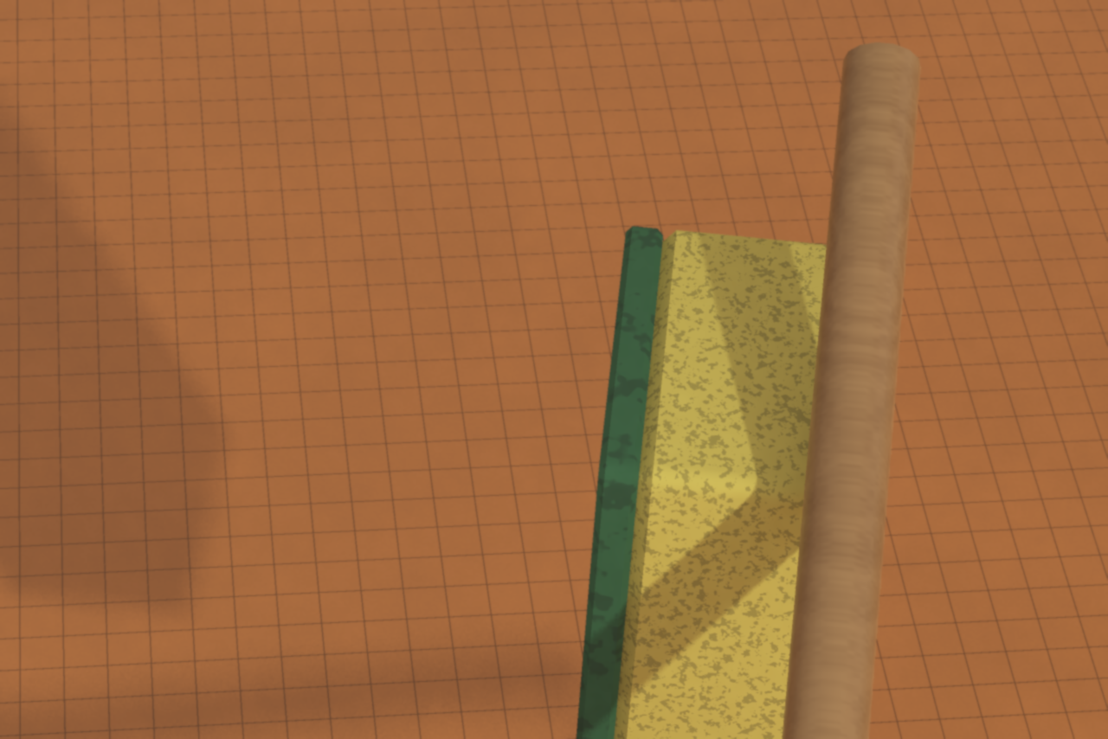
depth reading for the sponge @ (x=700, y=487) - 50.4 cm
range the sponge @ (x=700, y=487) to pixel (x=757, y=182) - 45.4 cm
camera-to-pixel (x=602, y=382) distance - 88.7 cm
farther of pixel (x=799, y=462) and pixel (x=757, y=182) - pixel (x=757, y=182)
